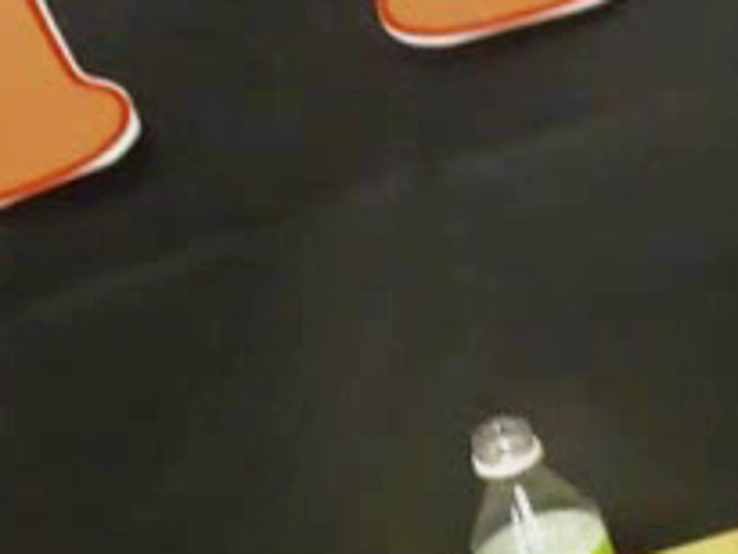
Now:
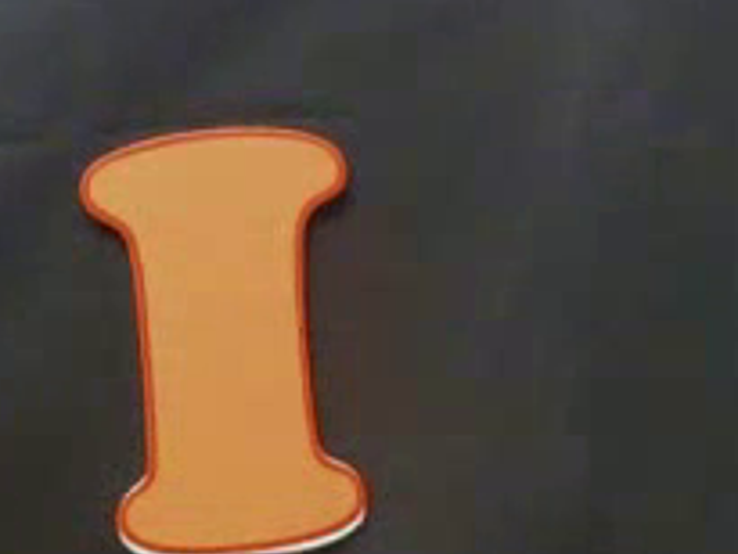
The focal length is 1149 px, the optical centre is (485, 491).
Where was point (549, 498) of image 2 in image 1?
out of view
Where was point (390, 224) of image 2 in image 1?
out of view
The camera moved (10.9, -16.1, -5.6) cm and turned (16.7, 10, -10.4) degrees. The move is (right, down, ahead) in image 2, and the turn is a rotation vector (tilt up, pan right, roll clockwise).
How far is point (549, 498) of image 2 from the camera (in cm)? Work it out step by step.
Same point in image 1: out of view, so can't triangulate
Depth ≈ 80.9 cm
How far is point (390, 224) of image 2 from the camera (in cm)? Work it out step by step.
Same point in image 1: out of view, so can't triangulate
Depth ≈ 75.3 cm
